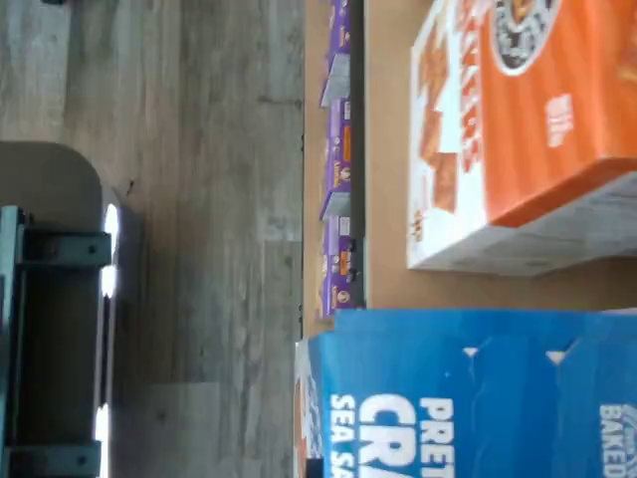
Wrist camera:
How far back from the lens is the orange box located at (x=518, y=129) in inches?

7.6

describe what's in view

Looking down past snack boxes, blue in front, orange behind and small purple ones along a tan surface, to a grey wood-look floor with a dark metal-framed object at left.

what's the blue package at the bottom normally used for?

It holds pretzel snacks for storage and sale.

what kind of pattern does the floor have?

It has a greyish wood-grain plank pattern.

